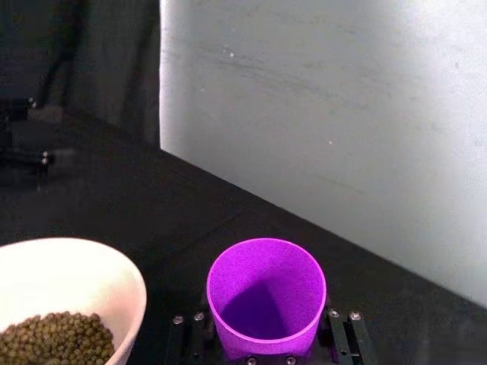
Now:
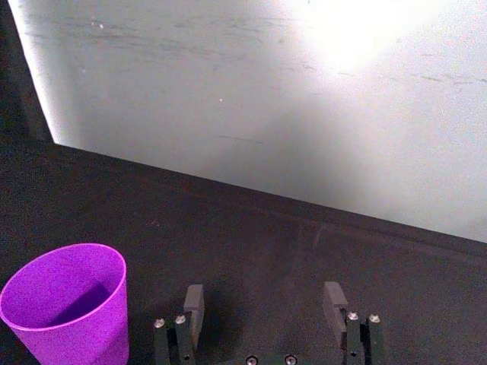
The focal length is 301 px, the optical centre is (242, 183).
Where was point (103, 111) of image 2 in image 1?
[210, 128]
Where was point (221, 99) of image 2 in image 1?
[330, 142]
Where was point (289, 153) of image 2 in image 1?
[390, 211]
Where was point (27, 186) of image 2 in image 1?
[158, 195]
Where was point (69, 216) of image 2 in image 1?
[197, 236]
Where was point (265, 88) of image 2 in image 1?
[382, 141]
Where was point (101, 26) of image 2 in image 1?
[231, 54]
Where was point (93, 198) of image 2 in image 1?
[216, 222]
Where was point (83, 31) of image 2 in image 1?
[213, 56]
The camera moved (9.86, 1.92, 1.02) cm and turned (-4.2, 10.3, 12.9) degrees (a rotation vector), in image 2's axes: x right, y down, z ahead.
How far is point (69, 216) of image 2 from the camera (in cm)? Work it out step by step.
Same point in image 1: (197, 236)
Lens distortion: small
Corrected for the turn = (197, 236) rotated by (4.2, -10.3, -12.9) degrees = (152, 230)
Shift in x = 152 - 69 = 83 px
Pixels from centre = 152 - 242 = -90 px
Depth = (focal length * move right - pixels from centre * move ahead) / shift = (301 * 9.86 - (-90) * 1.02) / 83 = (2967.86 - (-91.8)) / 83 = 3059.66 / 83 = 36.9 cm
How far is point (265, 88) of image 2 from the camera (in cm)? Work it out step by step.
Same point in image 1: (382, 141)
Lens distortion: small
Corrected for the turn = (382, 141) rotated by (4.2, -10.3, -12.9) degrees = (308, 98)
Shift in x = 308 - 265 = 43 px
Pixels from centre = 308 - 242 = 66 px
Depth = (focal length * move right - pixels from centre * move ahead) / shift = (301 * 9.86 - 66 * 1.02) / 43 = (2967.86 - 67.32) / 43 = 2900.54 / 43 = 67.5 cm
